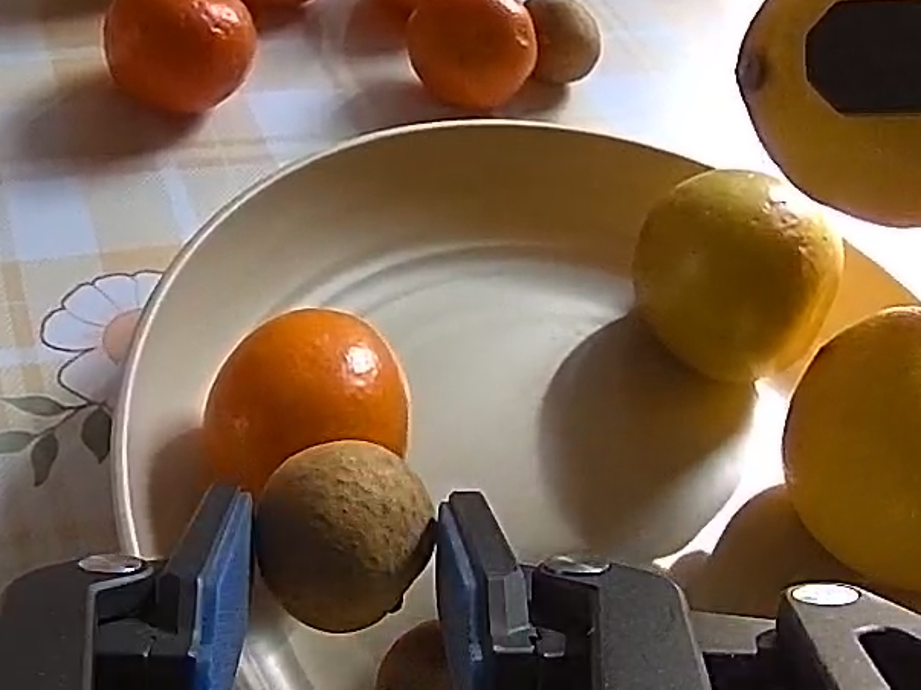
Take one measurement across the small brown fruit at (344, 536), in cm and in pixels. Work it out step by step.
Real size ≈ 2.5 cm
Edge pixels: (344, 440), (344, 634)
Size in pixels = 634 − 440 = 194 px
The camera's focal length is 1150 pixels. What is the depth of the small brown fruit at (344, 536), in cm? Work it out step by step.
Distance from the camera = focal length × real size / size in pixels = 1150 × 2.5 / 194 = 14.8 cm
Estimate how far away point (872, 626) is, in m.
0.09
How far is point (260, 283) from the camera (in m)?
0.23
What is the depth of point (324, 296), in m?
0.24
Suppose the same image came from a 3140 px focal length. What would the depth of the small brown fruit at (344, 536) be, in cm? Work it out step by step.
Distance from the camera = focal length × real size / size in pixels = 3140 × 2.5 / 194 = 40.5 cm
